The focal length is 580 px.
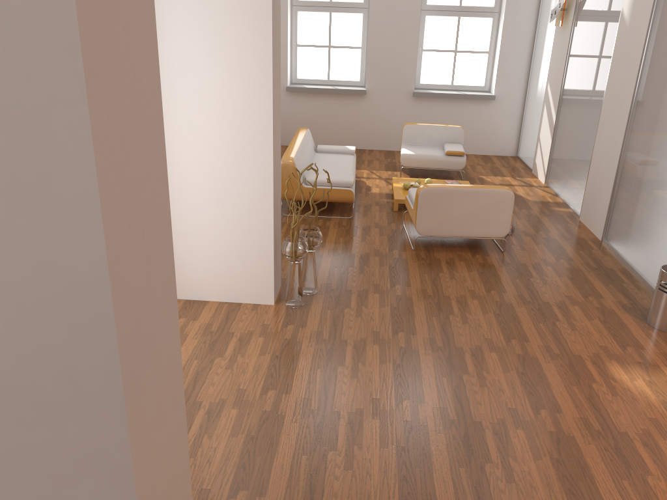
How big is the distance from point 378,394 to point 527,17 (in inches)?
302

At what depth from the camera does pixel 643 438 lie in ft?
10.4

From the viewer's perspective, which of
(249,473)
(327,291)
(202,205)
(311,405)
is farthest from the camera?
(327,291)

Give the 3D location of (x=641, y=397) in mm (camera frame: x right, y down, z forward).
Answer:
(1878, 900, 3525)

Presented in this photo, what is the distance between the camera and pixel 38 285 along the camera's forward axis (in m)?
1.58

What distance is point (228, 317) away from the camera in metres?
4.29

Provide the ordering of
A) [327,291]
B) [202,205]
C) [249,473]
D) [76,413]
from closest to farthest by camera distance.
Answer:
[76,413] → [249,473] → [202,205] → [327,291]

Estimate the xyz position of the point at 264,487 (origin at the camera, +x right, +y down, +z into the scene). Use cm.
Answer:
(-33, 113, 275)

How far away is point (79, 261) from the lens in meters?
1.55

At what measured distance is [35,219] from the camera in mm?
1512

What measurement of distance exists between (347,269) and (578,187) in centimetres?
339

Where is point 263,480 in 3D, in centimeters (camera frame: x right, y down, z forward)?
(-34, 112, 280)

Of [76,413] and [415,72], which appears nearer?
[76,413]

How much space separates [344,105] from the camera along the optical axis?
31.9 ft

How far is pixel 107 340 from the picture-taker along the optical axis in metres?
1.64

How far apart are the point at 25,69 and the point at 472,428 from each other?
276cm

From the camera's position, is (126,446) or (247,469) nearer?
(126,446)

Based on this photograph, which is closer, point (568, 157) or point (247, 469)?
point (247, 469)

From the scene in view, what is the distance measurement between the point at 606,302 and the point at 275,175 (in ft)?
9.44

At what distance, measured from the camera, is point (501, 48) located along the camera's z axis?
363 inches

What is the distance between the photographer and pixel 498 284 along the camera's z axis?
498 cm

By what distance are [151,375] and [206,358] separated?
1.89 m

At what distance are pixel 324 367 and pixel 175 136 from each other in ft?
6.26
